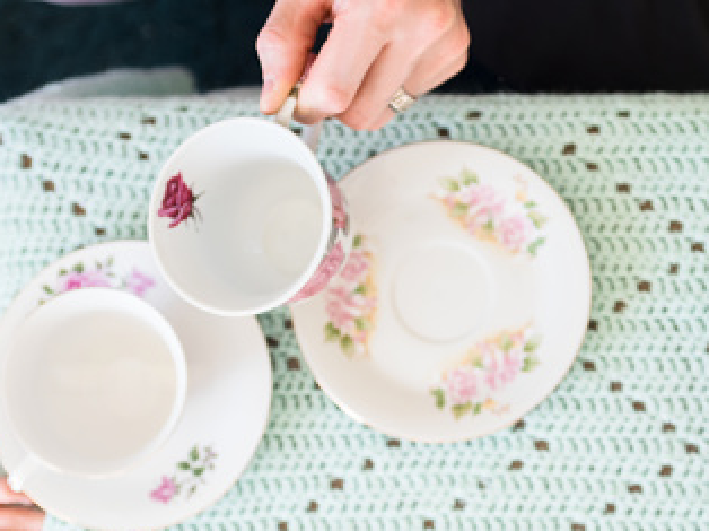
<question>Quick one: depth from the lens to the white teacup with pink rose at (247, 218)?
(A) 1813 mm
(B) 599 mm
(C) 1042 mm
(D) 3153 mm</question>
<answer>(B) 599 mm</answer>
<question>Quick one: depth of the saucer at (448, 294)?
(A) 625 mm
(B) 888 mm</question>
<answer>(A) 625 mm</answer>
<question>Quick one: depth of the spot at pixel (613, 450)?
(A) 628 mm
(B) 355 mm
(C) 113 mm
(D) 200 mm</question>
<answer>(A) 628 mm</answer>
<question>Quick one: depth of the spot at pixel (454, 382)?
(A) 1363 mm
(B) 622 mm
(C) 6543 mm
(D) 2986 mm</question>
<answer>(B) 622 mm</answer>
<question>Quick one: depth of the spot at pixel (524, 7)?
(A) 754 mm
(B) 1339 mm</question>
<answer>(A) 754 mm</answer>
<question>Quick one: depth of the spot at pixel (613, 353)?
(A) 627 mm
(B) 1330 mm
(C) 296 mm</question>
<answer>(A) 627 mm</answer>
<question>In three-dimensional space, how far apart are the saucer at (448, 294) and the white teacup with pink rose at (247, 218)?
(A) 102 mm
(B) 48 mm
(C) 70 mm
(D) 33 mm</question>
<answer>(A) 102 mm</answer>
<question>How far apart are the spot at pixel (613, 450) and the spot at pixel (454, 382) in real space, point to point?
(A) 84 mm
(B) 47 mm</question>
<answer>(A) 84 mm</answer>
